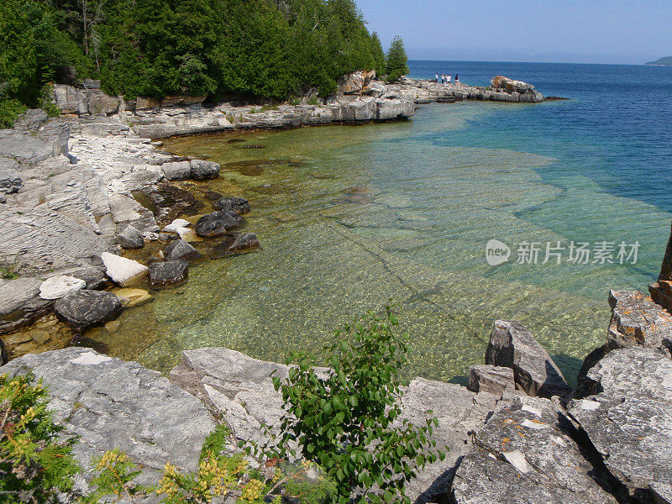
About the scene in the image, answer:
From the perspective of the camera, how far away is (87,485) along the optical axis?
15.7ft

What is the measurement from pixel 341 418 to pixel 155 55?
47.0 m

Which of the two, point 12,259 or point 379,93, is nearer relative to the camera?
point 12,259

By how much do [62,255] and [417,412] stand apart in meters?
11.8

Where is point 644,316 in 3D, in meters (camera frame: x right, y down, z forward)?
(4.89, 1.02, 6.93)

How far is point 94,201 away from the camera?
682 inches

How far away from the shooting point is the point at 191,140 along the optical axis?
3616 centimetres

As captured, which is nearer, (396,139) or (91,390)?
(91,390)

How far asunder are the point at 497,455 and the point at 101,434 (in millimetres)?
4941

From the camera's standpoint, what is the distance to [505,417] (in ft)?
16.7

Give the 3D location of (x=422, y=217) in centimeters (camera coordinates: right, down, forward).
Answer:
(369, -150, 1878)

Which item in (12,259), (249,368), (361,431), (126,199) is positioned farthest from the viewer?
(126,199)

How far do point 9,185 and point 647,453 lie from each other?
16.4 metres

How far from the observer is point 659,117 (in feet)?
178

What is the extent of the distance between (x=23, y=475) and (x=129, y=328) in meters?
8.58

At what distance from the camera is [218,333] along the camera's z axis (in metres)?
11.2

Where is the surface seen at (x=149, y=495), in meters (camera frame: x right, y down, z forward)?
(-2.05, 2.67, 4.80)

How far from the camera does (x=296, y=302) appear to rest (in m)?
12.4

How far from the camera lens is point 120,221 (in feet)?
58.4

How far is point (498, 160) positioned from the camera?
29.0 meters

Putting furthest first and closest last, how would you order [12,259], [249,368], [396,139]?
[396,139] > [12,259] > [249,368]

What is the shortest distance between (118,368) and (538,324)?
952 cm

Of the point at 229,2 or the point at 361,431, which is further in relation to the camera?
the point at 229,2
